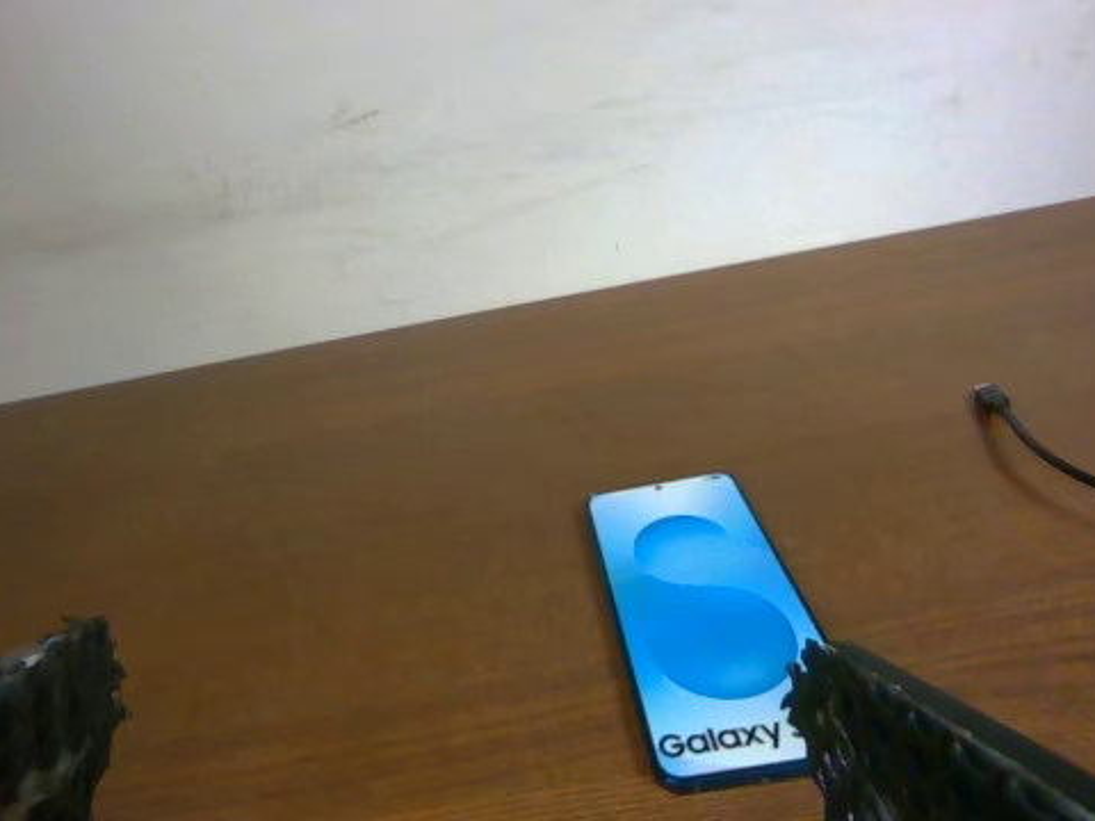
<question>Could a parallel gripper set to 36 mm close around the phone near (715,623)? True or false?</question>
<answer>false</answer>
